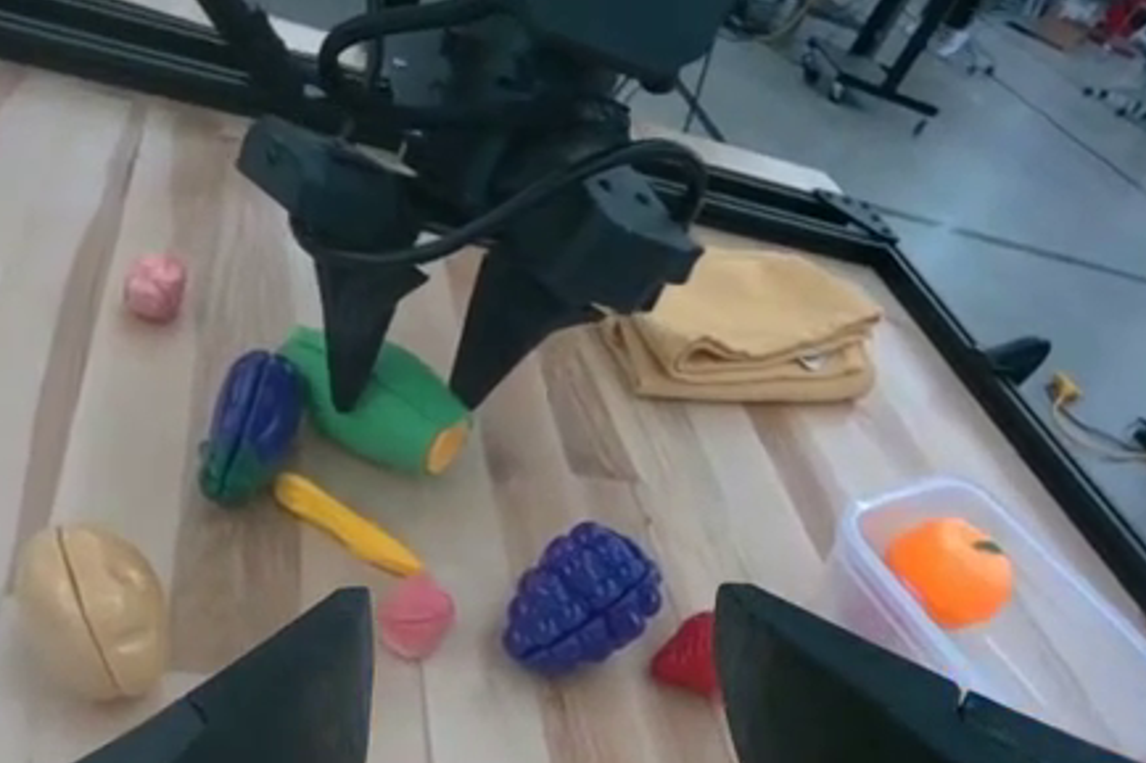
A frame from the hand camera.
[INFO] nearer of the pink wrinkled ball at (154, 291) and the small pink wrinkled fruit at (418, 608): The small pink wrinkled fruit
